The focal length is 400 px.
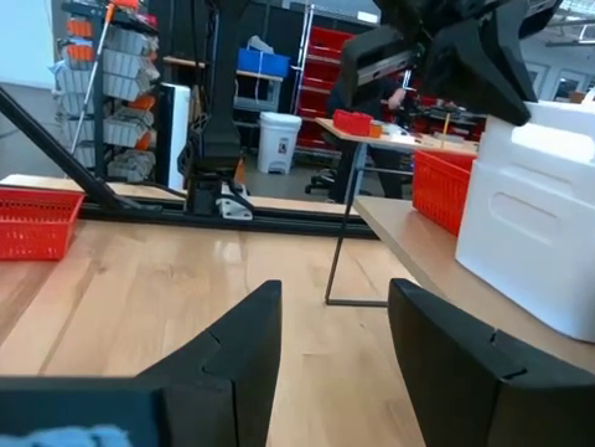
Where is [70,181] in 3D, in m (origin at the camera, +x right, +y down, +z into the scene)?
(-0.410, -0.075, 0.716)

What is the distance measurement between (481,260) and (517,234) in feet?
0.137

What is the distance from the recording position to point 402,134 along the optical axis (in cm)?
301.4

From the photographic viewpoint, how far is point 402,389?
1.285 ft

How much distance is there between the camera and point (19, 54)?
4.107 metres

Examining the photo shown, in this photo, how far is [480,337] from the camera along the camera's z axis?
0.231ft

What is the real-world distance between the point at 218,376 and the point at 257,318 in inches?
0.88

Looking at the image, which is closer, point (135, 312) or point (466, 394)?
point (466, 394)

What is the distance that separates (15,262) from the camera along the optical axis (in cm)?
48.1

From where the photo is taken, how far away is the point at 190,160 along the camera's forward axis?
24.76 inches

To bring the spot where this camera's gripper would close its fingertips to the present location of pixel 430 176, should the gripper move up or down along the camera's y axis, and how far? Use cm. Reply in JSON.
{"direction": "up", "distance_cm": 6.6}

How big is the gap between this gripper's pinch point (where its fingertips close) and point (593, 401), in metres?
0.071

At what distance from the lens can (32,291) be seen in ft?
1.431

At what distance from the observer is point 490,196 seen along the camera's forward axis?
28.0 cm

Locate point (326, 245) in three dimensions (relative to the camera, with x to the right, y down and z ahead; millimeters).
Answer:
(49, 37, 682)

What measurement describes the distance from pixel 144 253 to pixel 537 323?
0.472m

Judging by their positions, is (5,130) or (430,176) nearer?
(430,176)

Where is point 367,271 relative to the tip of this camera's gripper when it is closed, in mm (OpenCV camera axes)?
(97, 54, 508)

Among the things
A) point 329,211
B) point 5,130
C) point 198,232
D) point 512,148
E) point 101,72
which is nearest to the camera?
point 512,148

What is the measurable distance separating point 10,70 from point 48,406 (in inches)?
210.00

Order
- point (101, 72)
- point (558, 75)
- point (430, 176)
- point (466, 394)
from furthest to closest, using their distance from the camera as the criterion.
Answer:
point (558, 75) > point (101, 72) > point (430, 176) > point (466, 394)

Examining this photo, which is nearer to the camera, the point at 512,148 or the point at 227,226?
the point at 512,148

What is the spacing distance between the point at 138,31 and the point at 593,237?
299.5cm

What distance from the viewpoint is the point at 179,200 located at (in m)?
0.701

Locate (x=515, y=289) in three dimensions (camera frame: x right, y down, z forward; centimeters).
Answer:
(14.6, 4.5, 26.8)

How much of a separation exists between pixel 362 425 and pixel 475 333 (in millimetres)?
311

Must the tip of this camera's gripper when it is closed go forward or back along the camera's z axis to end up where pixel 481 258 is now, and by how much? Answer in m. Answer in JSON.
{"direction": "forward", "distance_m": 0.187}
